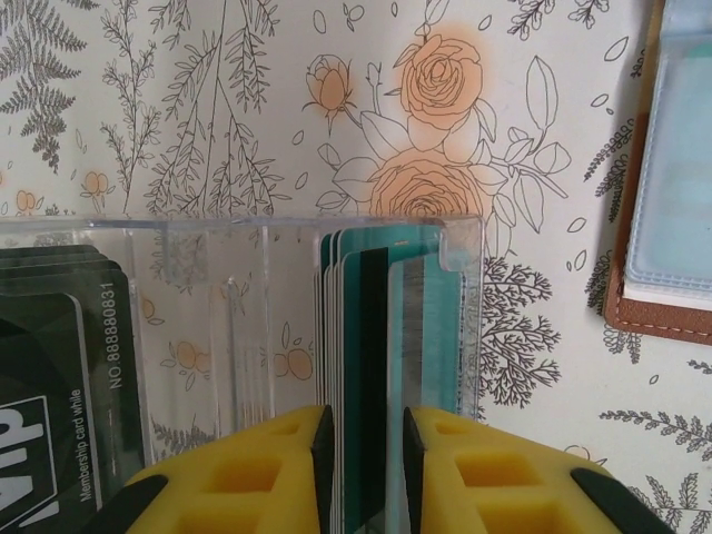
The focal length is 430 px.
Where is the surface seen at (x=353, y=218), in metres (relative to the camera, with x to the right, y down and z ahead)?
(-0.002, -0.017, 0.148)

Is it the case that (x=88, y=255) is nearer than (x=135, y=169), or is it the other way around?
(x=88, y=255)

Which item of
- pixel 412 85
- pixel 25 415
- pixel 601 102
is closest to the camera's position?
pixel 25 415

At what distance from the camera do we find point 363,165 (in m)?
0.150

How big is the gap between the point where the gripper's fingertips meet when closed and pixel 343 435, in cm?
0.8

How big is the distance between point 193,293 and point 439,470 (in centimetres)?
15.3

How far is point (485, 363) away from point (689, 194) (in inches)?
2.89

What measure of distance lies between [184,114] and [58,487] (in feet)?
0.459

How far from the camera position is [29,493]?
0.318 feet

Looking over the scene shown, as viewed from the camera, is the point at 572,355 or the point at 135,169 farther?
the point at 135,169

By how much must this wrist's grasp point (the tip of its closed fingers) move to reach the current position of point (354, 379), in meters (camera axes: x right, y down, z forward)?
(-0.003, -0.009, 0.004)

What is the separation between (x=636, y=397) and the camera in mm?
125

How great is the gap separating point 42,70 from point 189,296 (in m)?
0.138

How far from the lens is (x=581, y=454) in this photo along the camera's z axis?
5.27 inches

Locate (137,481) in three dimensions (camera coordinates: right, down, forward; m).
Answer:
(-0.033, 0.031, 0.063)

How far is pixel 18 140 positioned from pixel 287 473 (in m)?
0.256

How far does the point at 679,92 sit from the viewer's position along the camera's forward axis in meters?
0.103

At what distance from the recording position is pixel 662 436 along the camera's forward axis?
124mm

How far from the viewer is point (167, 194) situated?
189 millimetres

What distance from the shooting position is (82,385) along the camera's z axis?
0.102 metres

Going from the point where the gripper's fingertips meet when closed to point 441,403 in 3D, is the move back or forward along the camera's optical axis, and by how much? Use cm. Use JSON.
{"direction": "forward", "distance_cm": 3.2}

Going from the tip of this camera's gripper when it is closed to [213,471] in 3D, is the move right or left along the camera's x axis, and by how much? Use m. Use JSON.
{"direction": "left", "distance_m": 0.025}

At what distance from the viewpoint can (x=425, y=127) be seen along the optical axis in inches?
5.49

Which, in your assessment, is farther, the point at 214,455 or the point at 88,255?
the point at 88,255

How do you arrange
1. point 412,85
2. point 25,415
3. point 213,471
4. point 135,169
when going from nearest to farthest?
1. point 213,471
2. point 25,415
3. point 412,85
4. point 135,169

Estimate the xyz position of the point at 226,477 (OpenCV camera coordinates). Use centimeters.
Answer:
(-2.2, 3.5, 7.2)

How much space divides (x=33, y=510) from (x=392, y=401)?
85 millimetres
